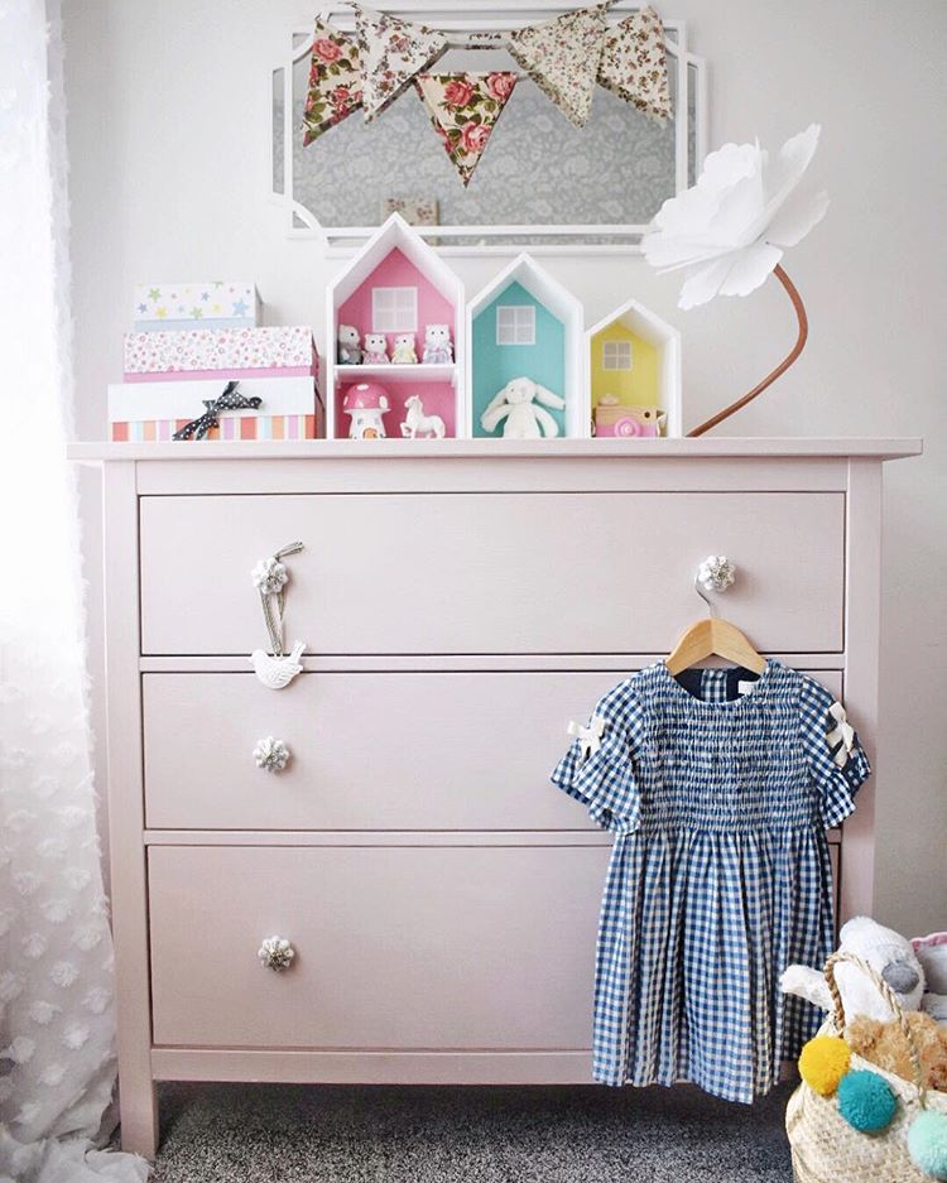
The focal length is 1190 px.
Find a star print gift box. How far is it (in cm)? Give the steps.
Position in the image: (195, 306)
Edges: (133, 307), (259, 304)
Size in the image = √((259 - 133)² + (307 - 304)²) = 126 px
Physical size ≈ 17.6 cm
Depth = focal length · physical size / size in the image = 1190 · 17.6 / 126 = 166.2 cm
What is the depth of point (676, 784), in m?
1.445
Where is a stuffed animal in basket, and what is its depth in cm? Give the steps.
Position in the image: (854, 981)
Edges: (780, 986), (919, 963)
Size in the image = √((919 - 780)² + (986 - 963)²) = 141 px
Physical size ≈ 16.5 cm
Depth = focal length · physical size / size in the image = 1190 · 16.5 / 141 = 139.3 cm
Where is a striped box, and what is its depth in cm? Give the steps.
Position in the image: (190, 398)
Edges: (109, 410), (321, 408)
Size in the image = √((321 - 109)² + (410 - 408)²) = 212 px
Physical size ≈ 28.4 cm
Depth = focal length · physical size / size in the image = 1190 · 28.4 / 212 = 159.4 cm
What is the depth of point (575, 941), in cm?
147.7
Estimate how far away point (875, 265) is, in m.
1.879
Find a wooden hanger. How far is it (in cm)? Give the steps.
Position in the image: (712, 643)
Edges: (678, 640), (765, 659)
Size in the image = √((765 - 678)² + (659 - 640)²) = 89 px
Physical size ≈ 10.9 cm
Depth = focal length · physical size / size in the image = 1190 · 10.9 / 89 = 145.7 cm
